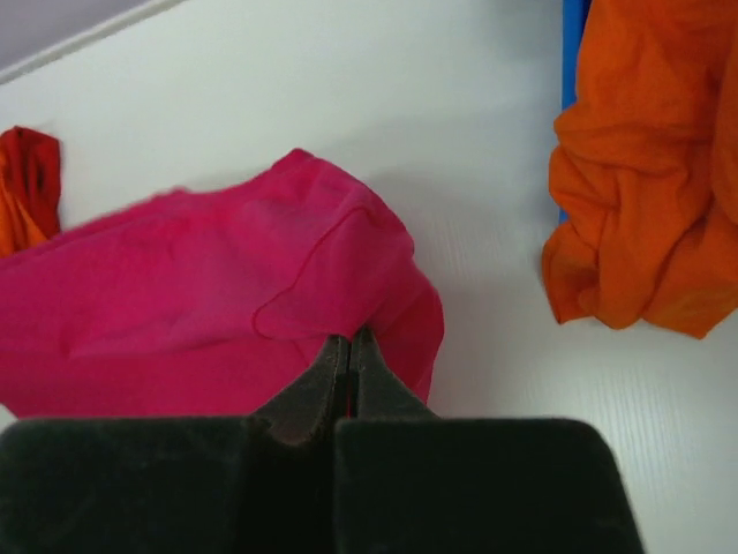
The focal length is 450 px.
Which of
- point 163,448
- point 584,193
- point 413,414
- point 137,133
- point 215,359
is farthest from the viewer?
point 137,133

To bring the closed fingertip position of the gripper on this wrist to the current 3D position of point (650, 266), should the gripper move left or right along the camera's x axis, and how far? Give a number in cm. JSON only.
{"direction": "right", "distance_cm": 15.8}

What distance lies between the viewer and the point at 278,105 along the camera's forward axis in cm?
44.1

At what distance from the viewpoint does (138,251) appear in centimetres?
37.5

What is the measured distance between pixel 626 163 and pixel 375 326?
0.554 feet

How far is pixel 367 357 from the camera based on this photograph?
4.52 inches

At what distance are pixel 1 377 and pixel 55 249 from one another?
12.0 centimetres

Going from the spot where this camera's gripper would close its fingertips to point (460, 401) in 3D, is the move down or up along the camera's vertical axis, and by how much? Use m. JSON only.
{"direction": "down", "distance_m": 0.084}

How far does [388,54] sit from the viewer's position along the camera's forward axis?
40.3 cm

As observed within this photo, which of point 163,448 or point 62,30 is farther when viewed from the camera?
point 62,30

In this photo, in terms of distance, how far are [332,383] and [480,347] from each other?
300 mm

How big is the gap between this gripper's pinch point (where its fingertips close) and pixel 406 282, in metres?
0.039

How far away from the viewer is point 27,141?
1.749ft

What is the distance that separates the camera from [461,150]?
1.251ft

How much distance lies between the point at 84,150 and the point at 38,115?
0.095 meters

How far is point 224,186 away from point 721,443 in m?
0.477

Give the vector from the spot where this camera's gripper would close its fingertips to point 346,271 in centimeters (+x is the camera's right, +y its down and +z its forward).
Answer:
(-0.3, -2.2, 1.2)

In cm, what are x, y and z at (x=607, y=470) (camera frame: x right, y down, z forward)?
(1.7, 1.3, 3.2)

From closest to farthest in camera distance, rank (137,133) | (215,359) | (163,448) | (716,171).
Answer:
(163,448), (716,171), (215,359), (137,133)

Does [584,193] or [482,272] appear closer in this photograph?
[584,193]

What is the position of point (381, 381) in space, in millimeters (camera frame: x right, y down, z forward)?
(2, 22, 98)

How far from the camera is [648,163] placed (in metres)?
0.233

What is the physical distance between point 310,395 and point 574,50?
0.292 meters

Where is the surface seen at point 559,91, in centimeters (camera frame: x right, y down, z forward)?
(14.8, -14.8, 35.5)

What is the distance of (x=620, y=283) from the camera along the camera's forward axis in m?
0.256

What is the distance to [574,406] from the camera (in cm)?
35.4

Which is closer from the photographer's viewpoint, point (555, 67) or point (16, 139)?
point (555, 67)
